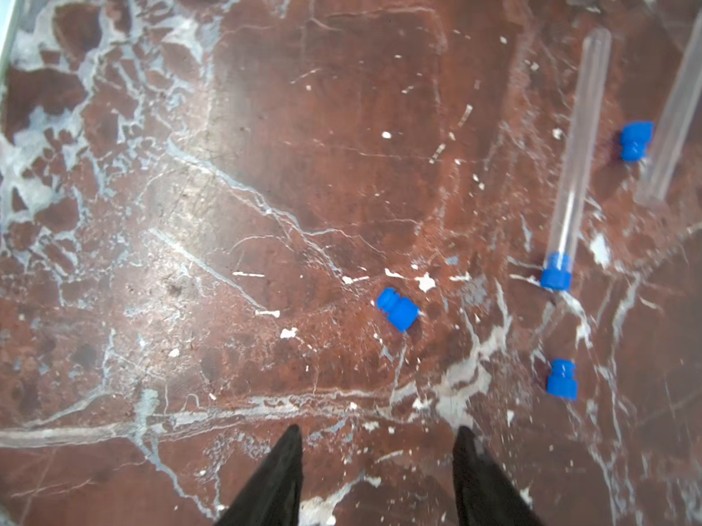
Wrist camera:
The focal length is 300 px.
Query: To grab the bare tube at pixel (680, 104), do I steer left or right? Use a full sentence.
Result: In the photo, the bare tube at pixel (680, 104) is found to the right of the gripper.
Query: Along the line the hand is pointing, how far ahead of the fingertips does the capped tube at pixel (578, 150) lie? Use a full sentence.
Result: Ignoring sideways offset, the capped tube at pixel (578, 150) is ahead of the fingertips along the tool axis by 14.6 centimeters.
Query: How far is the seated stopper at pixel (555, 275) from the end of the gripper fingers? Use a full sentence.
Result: Measured from the fingertips, the seated stopper at pixel (555, 275) is 14.4 centimeters away.
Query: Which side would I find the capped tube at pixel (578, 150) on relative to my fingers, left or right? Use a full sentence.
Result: With respect to the fingers, the capped tube at pixel (578, 150) is located on the right.
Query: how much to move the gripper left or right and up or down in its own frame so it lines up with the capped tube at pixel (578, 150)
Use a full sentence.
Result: To center the capped tube at pixel (578, 150) on the tool axis, the gripper moves 13.1 centimeters right and 6.4 centimeters up.
